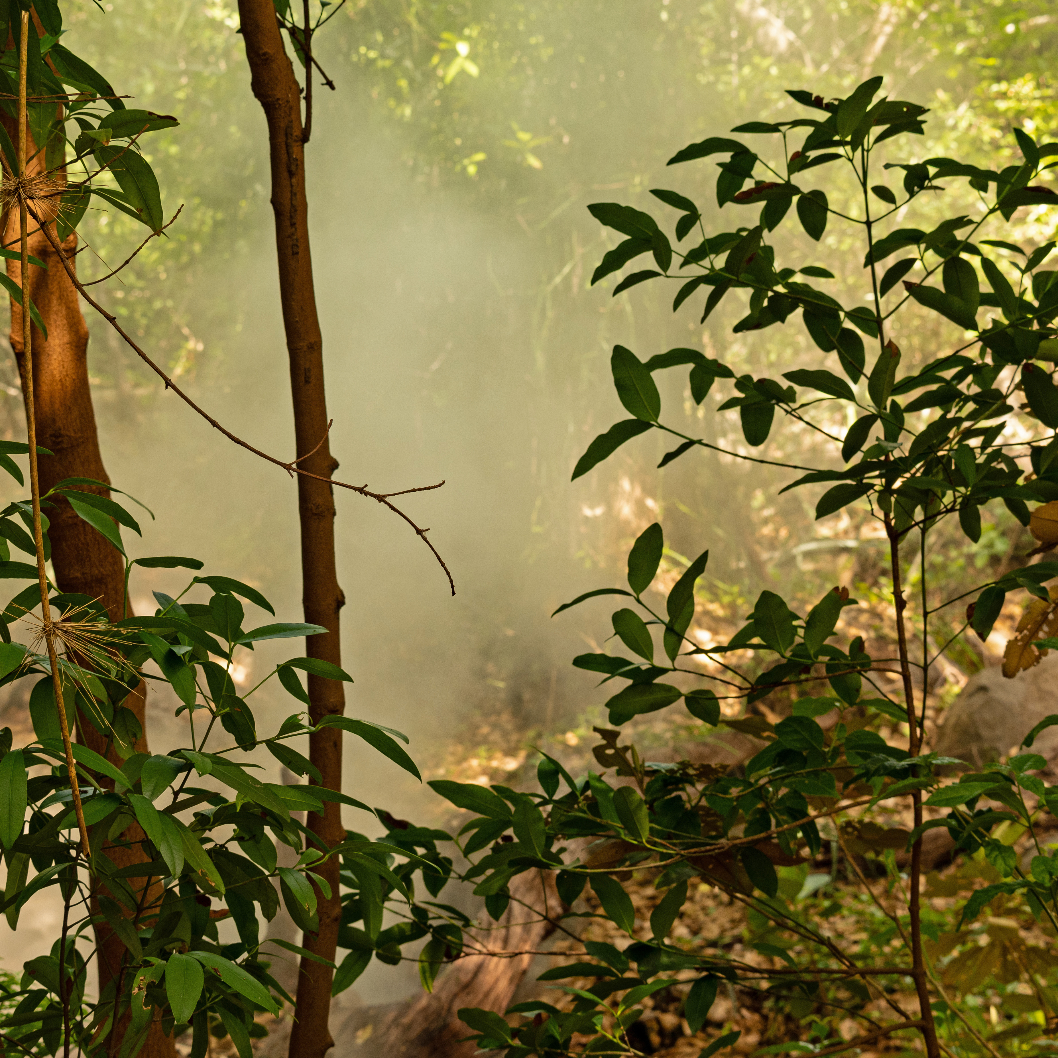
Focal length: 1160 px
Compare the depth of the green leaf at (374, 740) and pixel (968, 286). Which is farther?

pixel (968, 286)

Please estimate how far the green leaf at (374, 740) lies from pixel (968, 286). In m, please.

0.598

